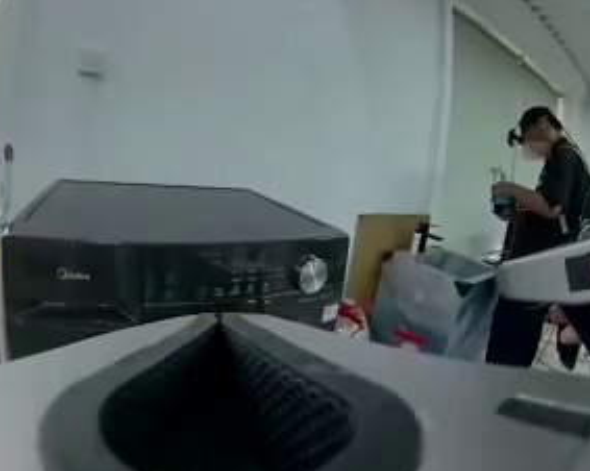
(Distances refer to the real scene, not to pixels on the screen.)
(1) distance from point (115,167) to point (65,276)? Roughly is fine. Don't use digits.
Solution: Seven hundred sixty-four millimetres.
(2) Compute the depth of point (115,167) in camera coordinates. Roughly is fine. Don't use digits.
Solution: Nine hundred eighty-eight millimetres.
(3) Tell me how much more distant point (495,224) is than point (7,192). Roughly is fine. Don't use digits.
Solution: Two thousand four hundred twenty millimetres.
(4) How big is the depth gap between point (430,1) and point (23,67)? Roughly is fine. Don't use digits.
Solution: Nine hundred fifty-five millimetres.
